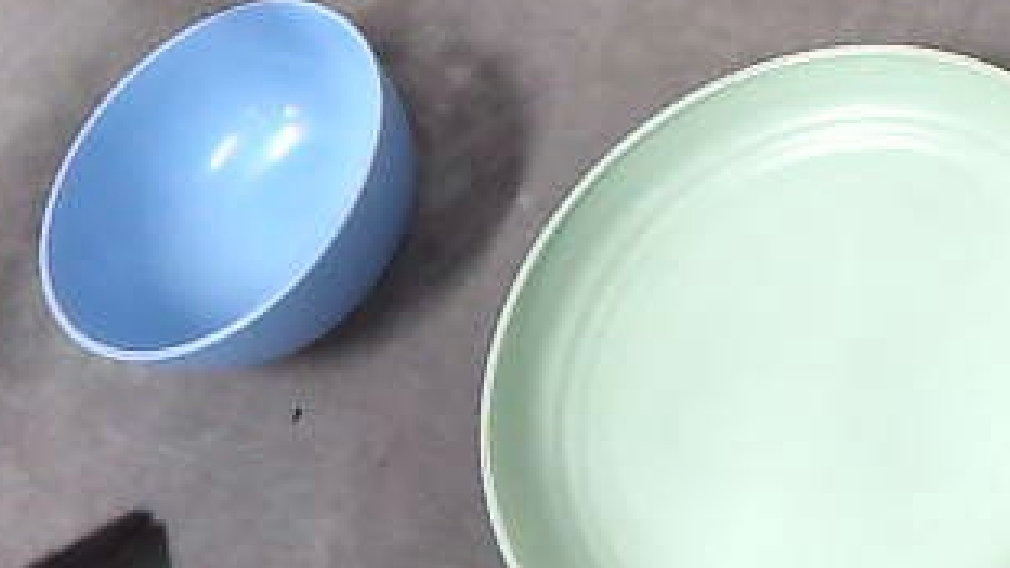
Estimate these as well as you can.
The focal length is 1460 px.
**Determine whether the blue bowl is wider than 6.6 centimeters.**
Yes

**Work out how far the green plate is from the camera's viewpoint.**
Approximately 41.2 centimeters

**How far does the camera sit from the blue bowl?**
Approximately 53.3 centimeters

